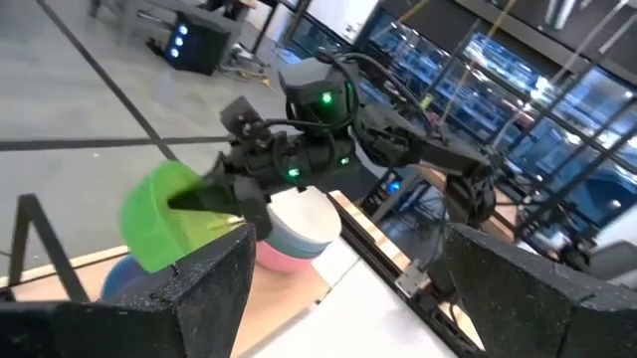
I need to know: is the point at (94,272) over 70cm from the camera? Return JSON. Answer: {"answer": false}
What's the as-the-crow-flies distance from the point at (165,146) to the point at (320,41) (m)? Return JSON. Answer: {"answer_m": 3.065}
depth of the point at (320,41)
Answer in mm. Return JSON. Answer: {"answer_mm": 4425}
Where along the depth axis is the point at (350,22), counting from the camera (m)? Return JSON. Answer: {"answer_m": 4.247}
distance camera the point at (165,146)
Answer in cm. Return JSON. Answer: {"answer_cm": 208.6}
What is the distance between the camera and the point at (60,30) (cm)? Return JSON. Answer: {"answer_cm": 244.1}
